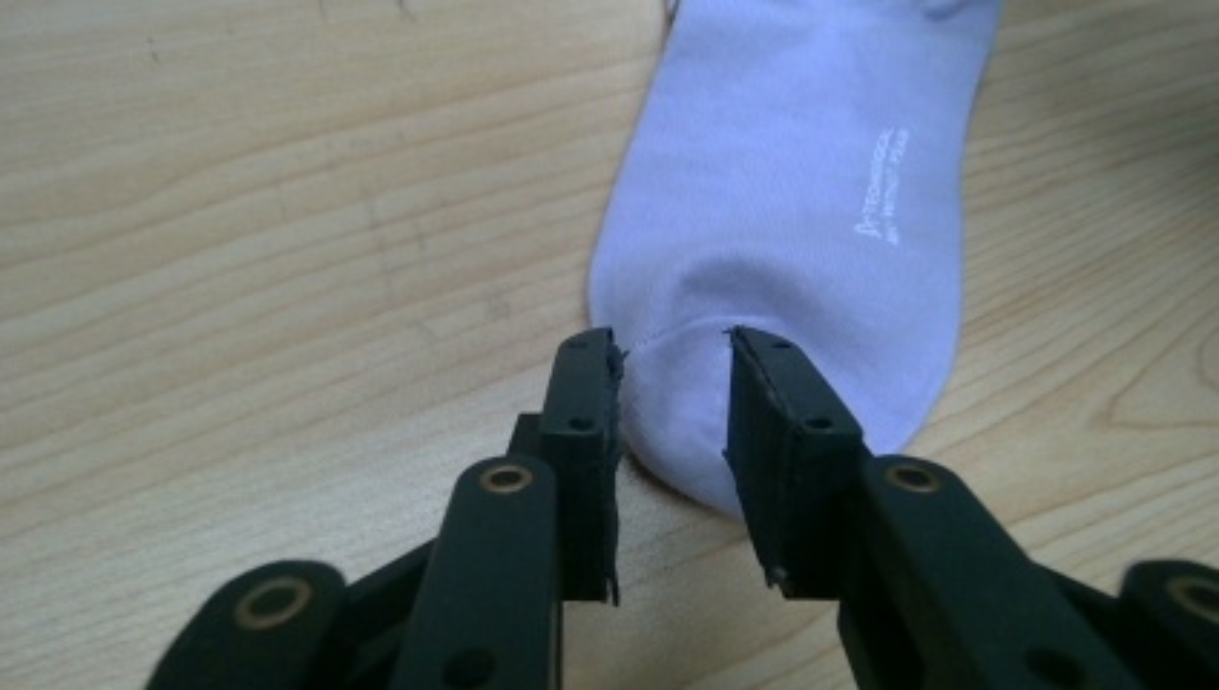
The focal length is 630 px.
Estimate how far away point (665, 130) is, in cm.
15.5
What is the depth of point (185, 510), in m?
0.115
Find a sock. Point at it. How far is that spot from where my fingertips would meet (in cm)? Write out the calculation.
Where the fingertips would meet: at (662, 386), depth ≈ 11.4 cm
Sock: at (780, 231), depth ≈ 14.0 cm
Ahead = object depth − fingertip depth = 14.0 − 11.4 = 2.6 cm
Right of the fingertips ≈ 2.9 cm
Down from the fingertips ≈ -3.3 cm
Straight-line distance = √(ahead² + right² + down²) = √(2.6² + 2.9² + (-3.3)²) = 5.1 cm
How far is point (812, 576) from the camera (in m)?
0.077
